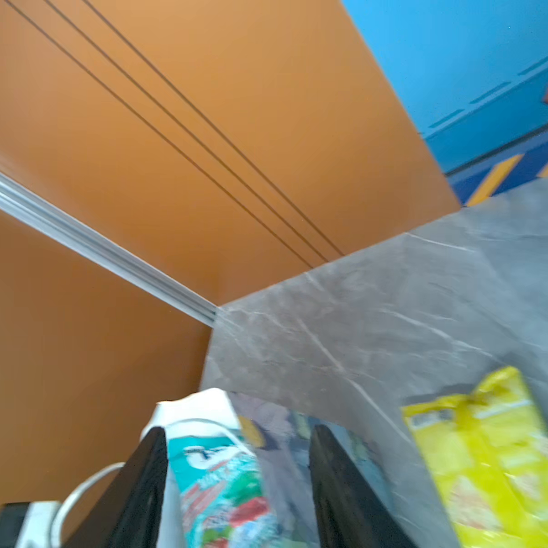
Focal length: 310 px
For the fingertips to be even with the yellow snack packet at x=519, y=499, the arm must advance 0.099 meters.
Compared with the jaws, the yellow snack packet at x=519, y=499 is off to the right.
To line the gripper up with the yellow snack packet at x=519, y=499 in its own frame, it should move 0.251 meters right and 0.208 meters down.
